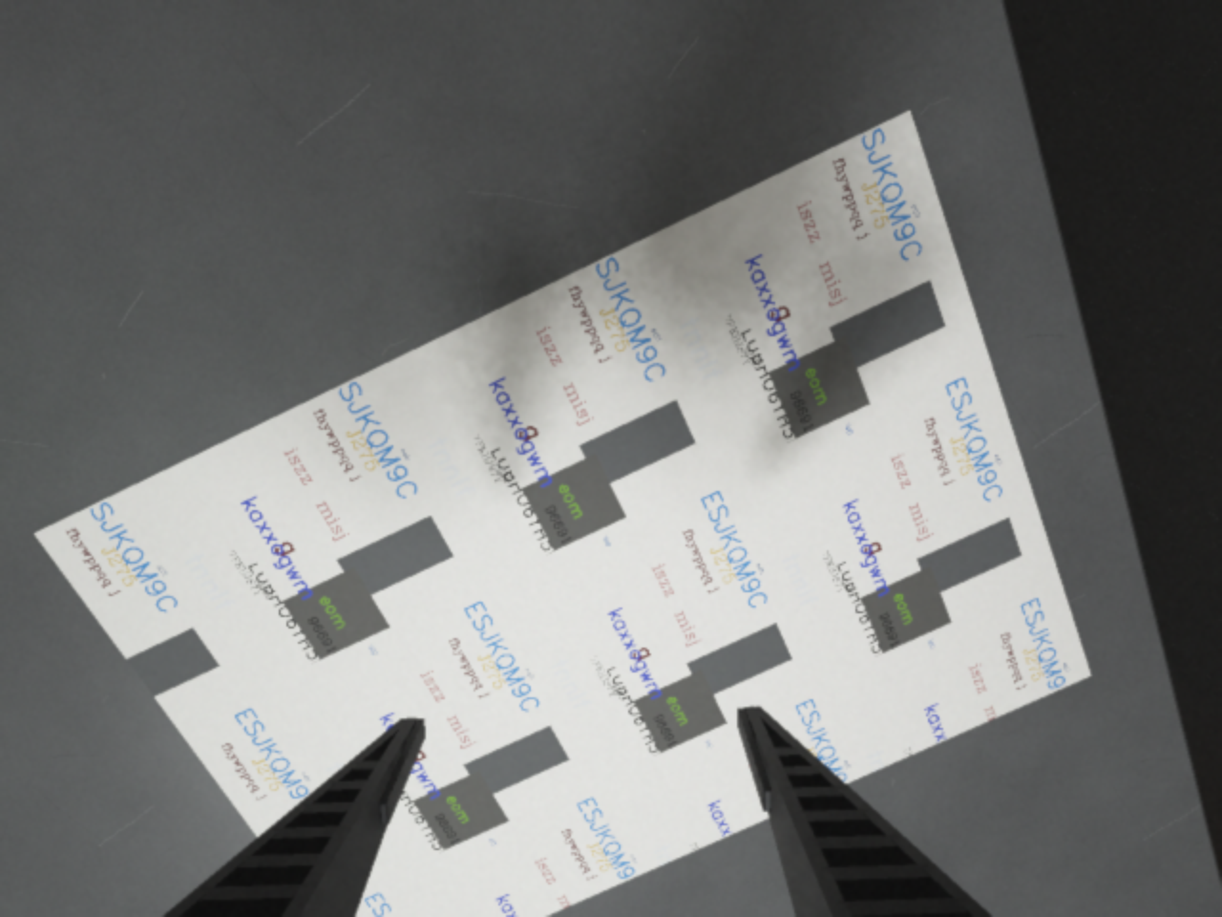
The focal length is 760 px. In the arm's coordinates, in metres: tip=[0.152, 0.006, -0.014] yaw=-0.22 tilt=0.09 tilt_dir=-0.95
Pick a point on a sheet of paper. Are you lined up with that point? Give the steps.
Sheet of paper: at (610, 549)
Spot straight below the gripper: (573, 591)
Error right in the image ≈ 0.013 m
Error up in the image ≈ 0.014 m
Image right, in the arm's axes = (cos(yaw), sin(yaw)) = (cos(-0.22), sin(-0.22)) = (0.976, -0.218)
Image up, in the arm's axes = (-sin(yaw), cos(yaw)) = (0.218, 0.976)
Move = error right * image right + error up * image up = 0.013 * (0.976, -0.218) + 0.014 * (0.218, 0.976) = (0.016, 0.011) m
Target = tip + move = (0.152, 0.006) + (0.016, 0.011) = (0.168, 0.017) m
Length of the move = sqrt(0.016^2 + 0.011^2) = 0.019 m
Lined up (within 0.02 m)? 0.019 < 0.02, so yes
